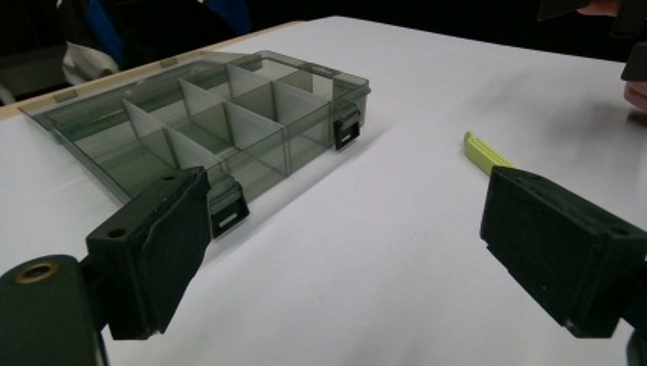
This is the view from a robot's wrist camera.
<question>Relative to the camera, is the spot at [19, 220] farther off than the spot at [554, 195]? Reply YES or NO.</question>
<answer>YES</answer>
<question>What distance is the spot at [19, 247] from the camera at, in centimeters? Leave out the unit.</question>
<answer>19.2</answer>
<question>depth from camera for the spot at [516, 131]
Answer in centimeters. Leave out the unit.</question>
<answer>28.7</answer>
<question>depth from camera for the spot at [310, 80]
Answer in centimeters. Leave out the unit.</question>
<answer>30.7</answer>
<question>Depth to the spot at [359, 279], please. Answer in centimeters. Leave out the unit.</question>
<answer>17.3</answer>
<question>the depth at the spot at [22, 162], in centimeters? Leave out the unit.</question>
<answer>26.0</answer>
